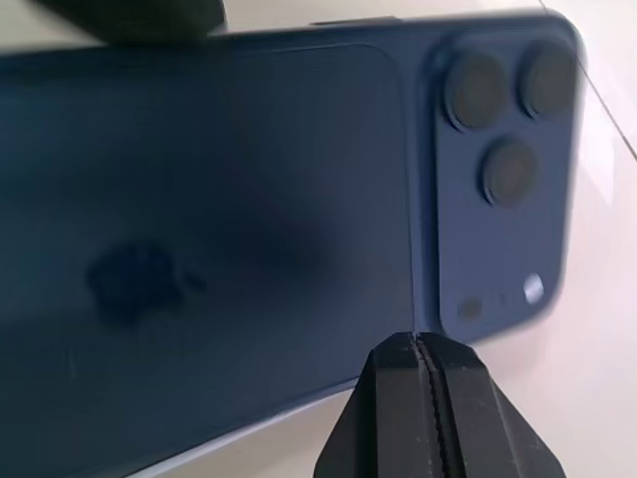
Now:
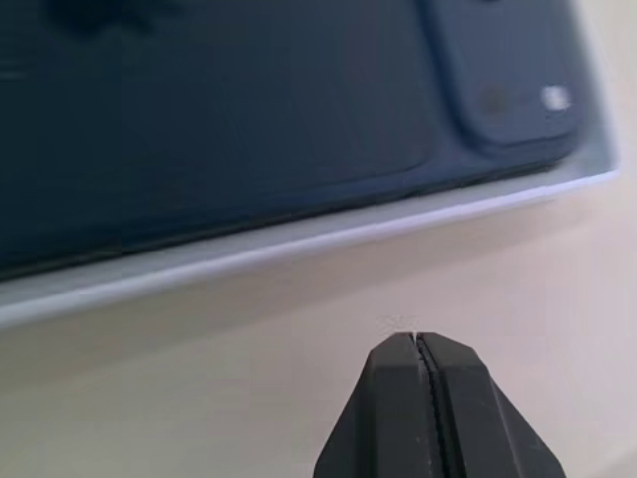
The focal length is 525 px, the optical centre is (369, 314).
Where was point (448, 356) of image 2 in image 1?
on the gripper
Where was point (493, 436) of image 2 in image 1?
on the gripper
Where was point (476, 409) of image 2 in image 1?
on the gripper
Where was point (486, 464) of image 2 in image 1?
on the gripper
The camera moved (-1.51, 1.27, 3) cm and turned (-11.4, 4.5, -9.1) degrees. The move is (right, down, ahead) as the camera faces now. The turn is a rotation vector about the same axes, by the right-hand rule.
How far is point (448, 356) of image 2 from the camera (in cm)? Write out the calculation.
Same point in image 1: it moves with the camera, so can't triangulate
Depth: about 8.1 cm
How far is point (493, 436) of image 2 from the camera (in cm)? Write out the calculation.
Same point in image 1: it moves with the camera, so can't triangulate
Depth: about 6.7 cm
